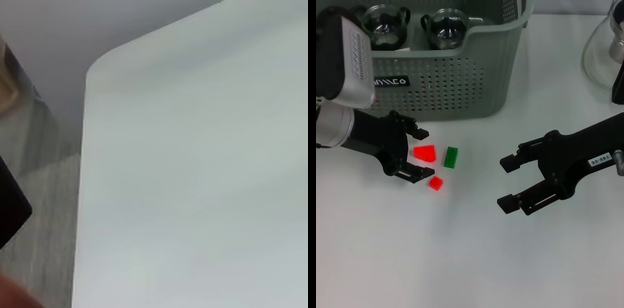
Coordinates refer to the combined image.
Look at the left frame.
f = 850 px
1. What's the additional depth of pixel (x=17, y=14) compared with pixel (x=244, y=35)?
The gap is 4 inches.
2. So how far away from us is pixel (x=120, y=304) in this picture?
About 19 inches from the camera.
3. depth from camera for pixel (x=88, y=190)
About 23 inches from the camera.
4. how far away is pixel (x=173, y=61) from the camera in this shot
Around 26 inches.
